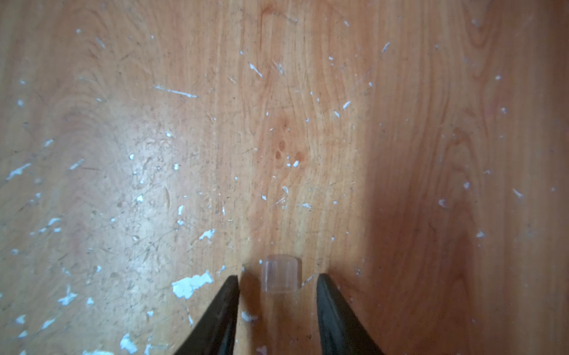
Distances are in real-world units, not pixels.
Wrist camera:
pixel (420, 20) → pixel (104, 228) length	8.2 inches
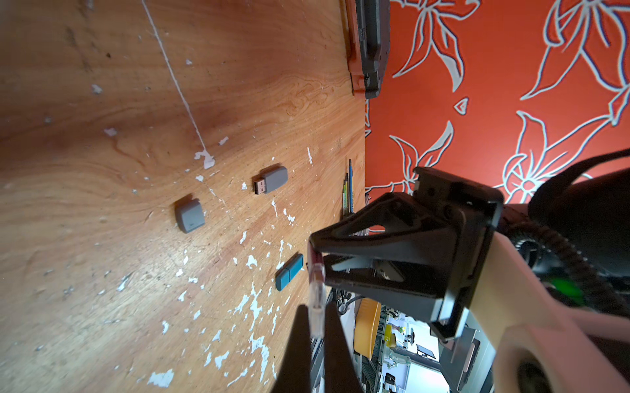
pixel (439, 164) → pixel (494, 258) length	24.1 inches
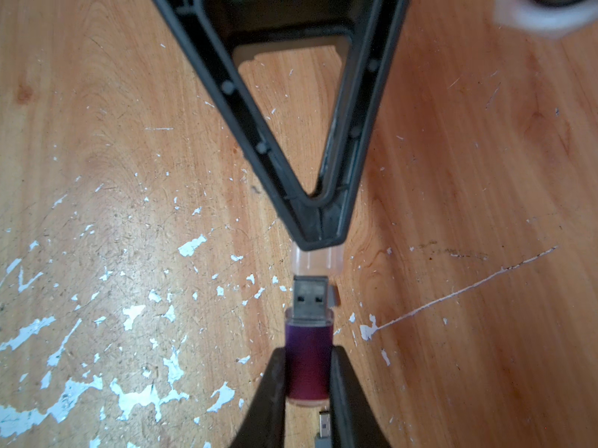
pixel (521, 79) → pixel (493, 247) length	6.7 inches
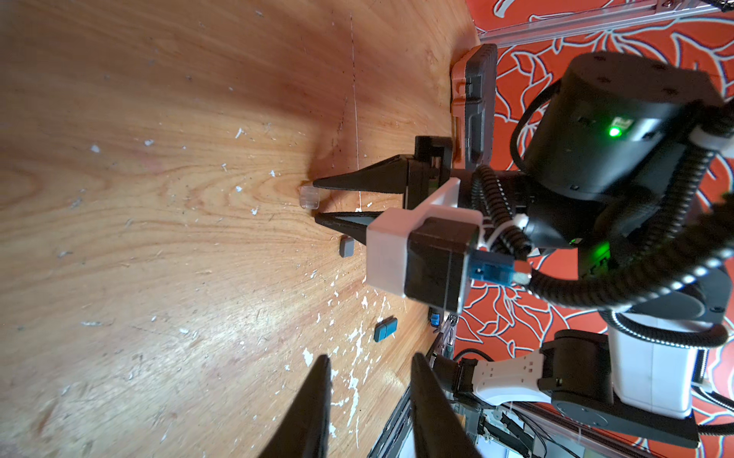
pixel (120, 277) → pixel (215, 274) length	1.7 inches
